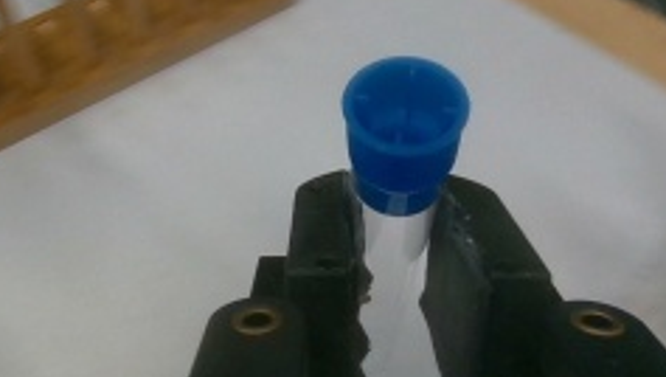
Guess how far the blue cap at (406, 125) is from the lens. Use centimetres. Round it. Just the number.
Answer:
7
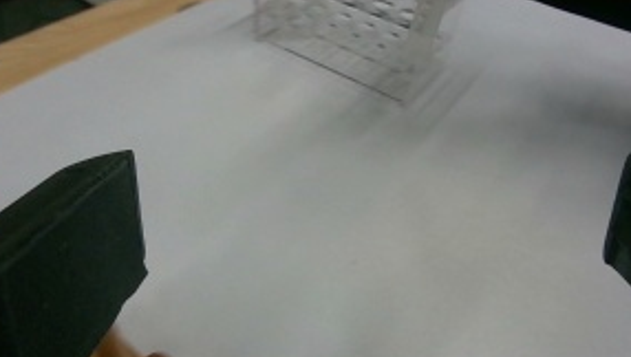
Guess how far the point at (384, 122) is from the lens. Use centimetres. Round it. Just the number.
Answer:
36
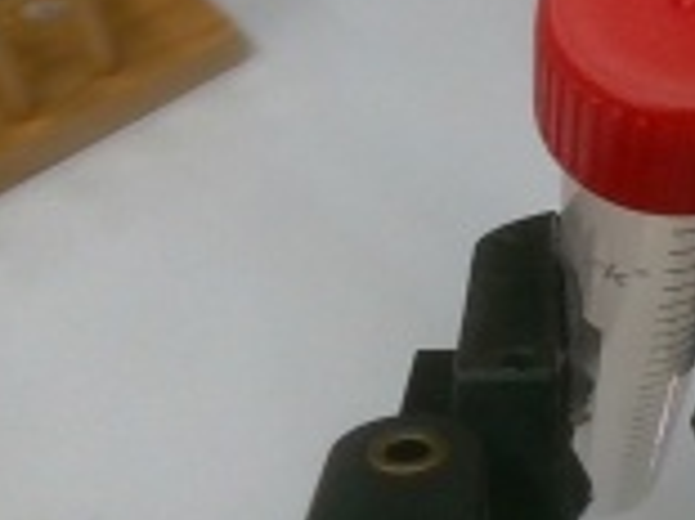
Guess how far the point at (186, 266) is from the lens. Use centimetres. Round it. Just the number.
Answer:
31
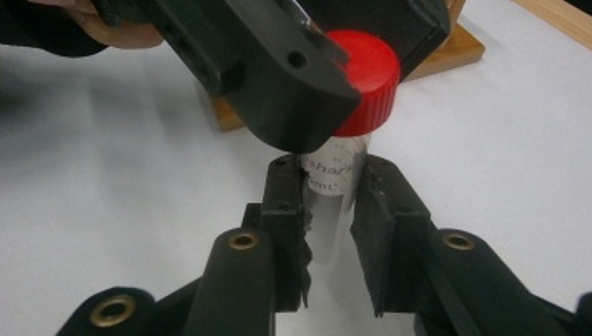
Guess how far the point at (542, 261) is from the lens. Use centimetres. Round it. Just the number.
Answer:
21
